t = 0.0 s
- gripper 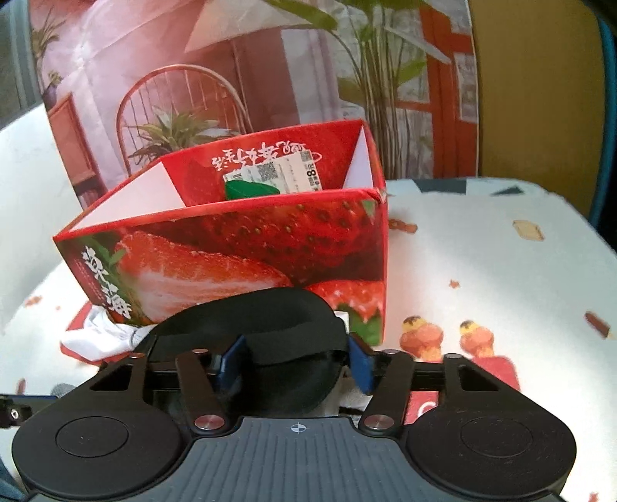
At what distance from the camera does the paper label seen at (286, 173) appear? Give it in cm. 36.6
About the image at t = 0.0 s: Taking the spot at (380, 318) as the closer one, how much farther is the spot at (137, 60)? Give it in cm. 29.8
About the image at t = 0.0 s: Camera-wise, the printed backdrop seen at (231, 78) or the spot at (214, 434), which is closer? spot at (214, 434)
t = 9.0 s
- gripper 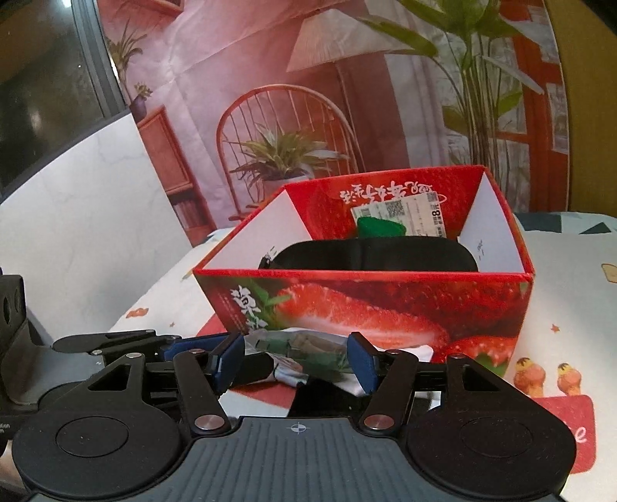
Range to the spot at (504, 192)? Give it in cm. 49.7
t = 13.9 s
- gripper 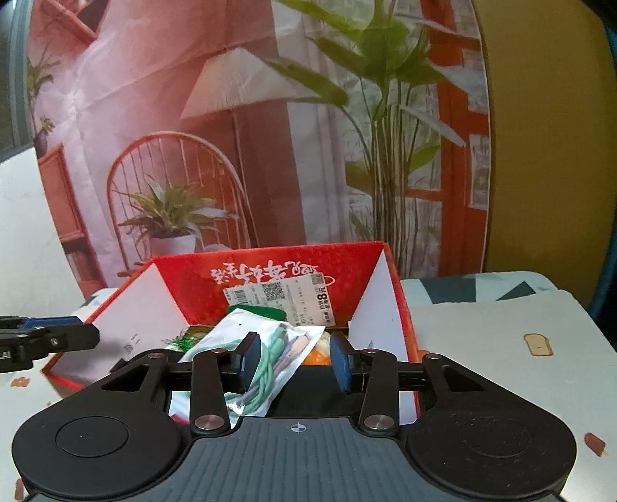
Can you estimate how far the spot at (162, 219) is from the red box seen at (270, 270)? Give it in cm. 43.3
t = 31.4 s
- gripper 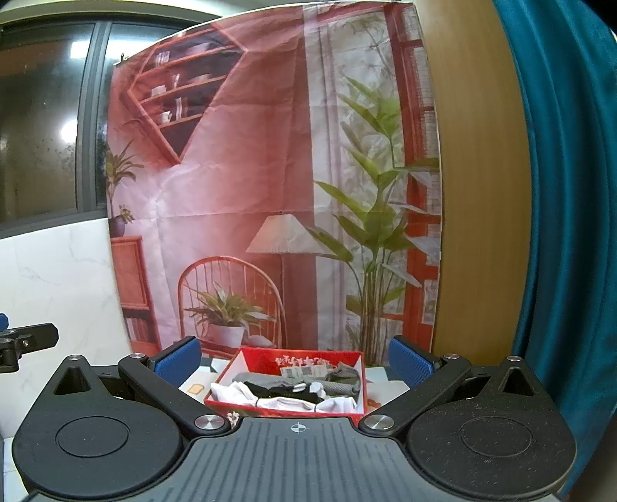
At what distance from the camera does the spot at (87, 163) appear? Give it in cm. 114.5
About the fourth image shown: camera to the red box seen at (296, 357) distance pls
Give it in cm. 68.6
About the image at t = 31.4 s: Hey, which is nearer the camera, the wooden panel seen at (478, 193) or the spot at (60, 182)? wooden panel seen at (478, 193)
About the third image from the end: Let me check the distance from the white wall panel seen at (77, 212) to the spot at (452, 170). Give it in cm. 131.4
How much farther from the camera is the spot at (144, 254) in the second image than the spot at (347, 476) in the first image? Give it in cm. 113.2
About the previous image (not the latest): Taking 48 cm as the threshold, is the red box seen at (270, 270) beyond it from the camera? nope
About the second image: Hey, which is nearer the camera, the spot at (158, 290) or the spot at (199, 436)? spot at (199, 436)
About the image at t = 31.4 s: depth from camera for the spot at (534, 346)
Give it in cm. 45.6
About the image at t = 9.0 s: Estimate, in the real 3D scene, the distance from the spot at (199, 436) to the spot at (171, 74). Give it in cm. 92.8
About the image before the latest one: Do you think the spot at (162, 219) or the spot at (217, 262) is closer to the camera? spot at (217, 262)
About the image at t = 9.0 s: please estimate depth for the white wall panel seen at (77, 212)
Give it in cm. 96.2
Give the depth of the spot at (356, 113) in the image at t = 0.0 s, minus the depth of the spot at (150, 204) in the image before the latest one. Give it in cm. -9.6
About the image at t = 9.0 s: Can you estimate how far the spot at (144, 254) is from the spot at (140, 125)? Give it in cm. 57.8
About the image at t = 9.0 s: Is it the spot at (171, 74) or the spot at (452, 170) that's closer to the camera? spot at (452, 170)
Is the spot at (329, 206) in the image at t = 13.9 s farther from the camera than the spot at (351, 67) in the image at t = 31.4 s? nope
